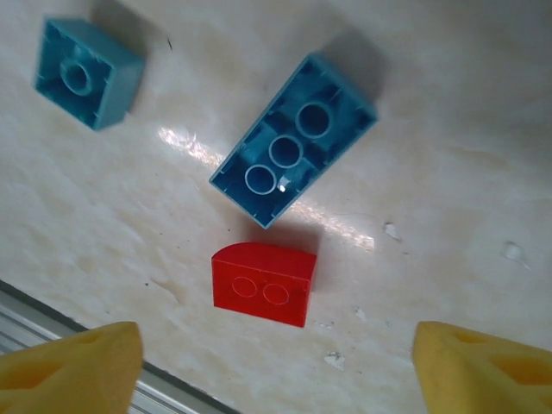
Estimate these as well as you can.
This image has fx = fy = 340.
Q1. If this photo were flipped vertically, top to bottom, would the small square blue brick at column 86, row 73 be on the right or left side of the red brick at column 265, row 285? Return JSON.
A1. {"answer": "left"}

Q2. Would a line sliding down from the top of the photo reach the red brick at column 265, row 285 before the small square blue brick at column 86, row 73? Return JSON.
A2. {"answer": "no"}

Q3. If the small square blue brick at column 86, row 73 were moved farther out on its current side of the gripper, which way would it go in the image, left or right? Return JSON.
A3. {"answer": "left"}

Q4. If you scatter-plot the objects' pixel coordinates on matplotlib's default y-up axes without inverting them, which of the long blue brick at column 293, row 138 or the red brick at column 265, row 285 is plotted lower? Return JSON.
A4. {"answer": "the long blue brick"}

